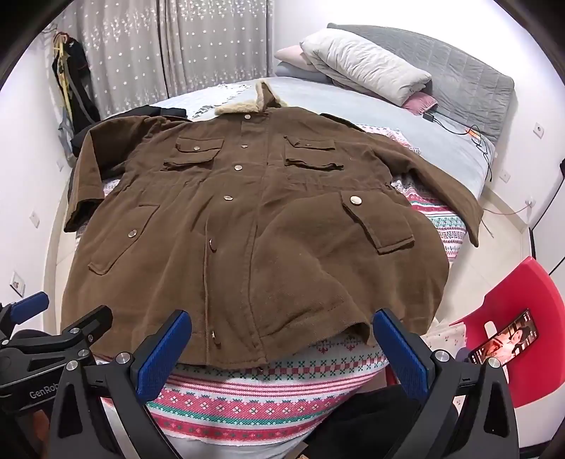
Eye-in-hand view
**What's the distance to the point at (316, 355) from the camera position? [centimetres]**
Roughly 19.5 cm from the viewpoint.

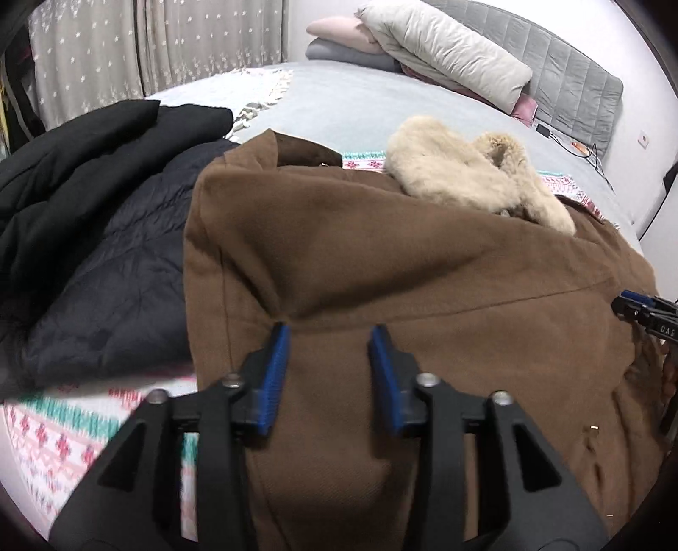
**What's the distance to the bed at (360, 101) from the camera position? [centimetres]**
Roughly 54.9 cm from the viewpoint.

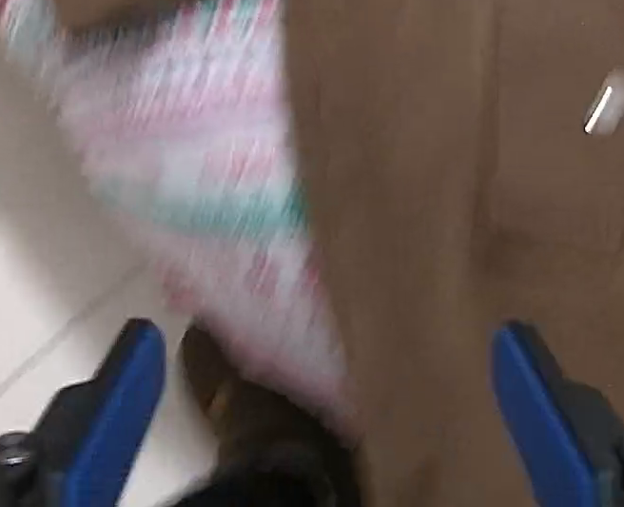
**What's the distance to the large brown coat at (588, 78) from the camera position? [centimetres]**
Roughly 17.0 cm from the viewpoint.

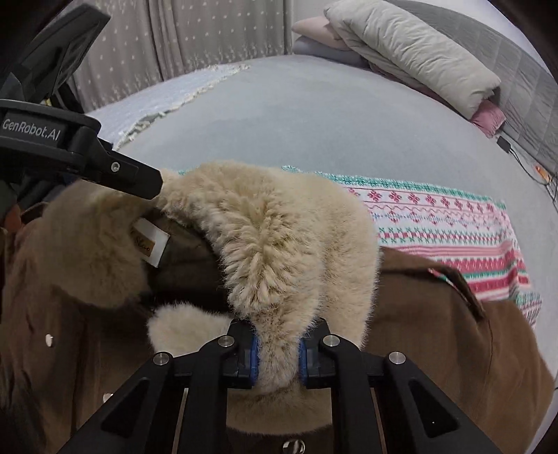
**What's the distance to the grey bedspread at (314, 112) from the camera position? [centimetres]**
Roughly 35.0 cm from the viewpoint.

